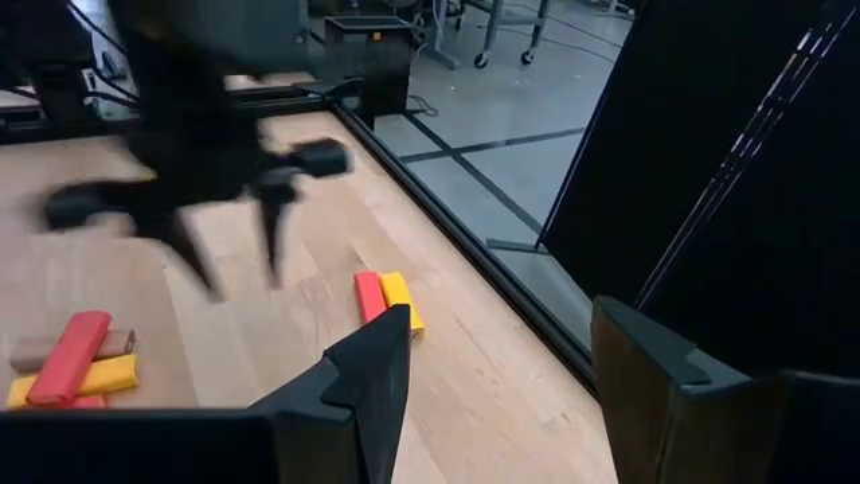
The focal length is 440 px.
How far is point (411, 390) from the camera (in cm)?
36.9
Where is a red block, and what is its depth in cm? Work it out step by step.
Pixel: (63, 369)
Edges: (53, 350), (88, 369)
Apparent span = sqrt((88 - 53)**2 + (369 - 350)**2) = 40 px
Real span ~ 3.0 cm
Depth = focal length * real span / apparent span = 440 * 3.0 / 40 = 33.0 cm
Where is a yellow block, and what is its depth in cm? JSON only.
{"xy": [112, 374], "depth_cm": 32.5}
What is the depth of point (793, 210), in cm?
99.9
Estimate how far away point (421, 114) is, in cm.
272.9
